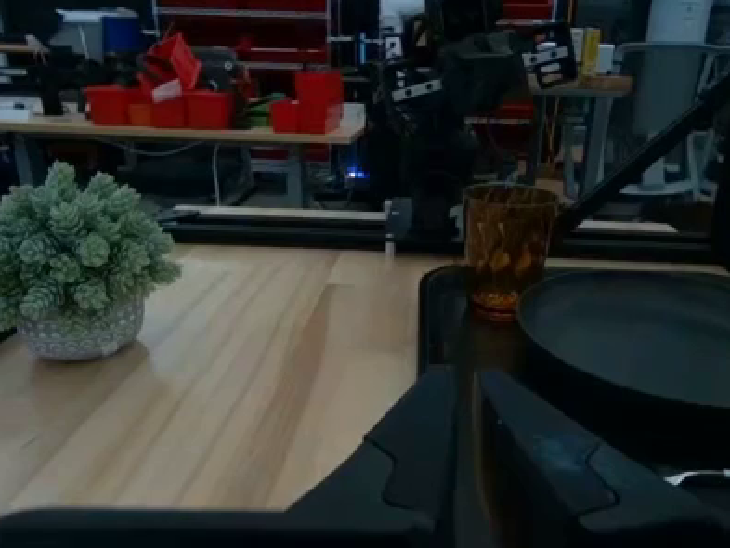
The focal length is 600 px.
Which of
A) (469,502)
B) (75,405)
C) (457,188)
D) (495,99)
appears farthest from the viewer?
(457,188)

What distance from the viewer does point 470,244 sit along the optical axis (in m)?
0.57

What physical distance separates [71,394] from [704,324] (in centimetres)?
52.8

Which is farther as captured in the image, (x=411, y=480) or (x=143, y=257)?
(x=143, y=257)

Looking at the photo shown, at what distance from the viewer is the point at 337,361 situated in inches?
19.13

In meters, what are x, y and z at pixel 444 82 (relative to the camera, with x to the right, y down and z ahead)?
(0.074, -0.174, 0.549)

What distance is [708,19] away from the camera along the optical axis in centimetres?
376.2

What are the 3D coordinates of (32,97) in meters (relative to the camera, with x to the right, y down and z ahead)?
(-1.507, -0.802, 2.902)

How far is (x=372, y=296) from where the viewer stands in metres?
0.61

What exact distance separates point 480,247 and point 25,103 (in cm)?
286.8

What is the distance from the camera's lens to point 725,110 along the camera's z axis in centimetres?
68.8

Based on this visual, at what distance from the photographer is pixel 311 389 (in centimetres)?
44.5

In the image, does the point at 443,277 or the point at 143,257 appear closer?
the point at 143,257

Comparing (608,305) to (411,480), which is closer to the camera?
(411,480)

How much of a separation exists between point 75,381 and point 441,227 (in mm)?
440

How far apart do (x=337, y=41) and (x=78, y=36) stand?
1487 mm

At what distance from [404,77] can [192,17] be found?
347.8 centimetres

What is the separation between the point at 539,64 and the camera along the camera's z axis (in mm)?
558

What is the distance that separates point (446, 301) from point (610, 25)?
408.9cm

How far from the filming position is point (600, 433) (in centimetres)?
38.6

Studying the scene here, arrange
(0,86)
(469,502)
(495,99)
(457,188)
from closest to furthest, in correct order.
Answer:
(469,502) → (495,99) → (457,188) → (0,86)

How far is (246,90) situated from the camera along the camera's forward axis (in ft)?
7.57

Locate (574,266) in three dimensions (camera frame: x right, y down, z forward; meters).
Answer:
(0.249, -0.009, 0.694)
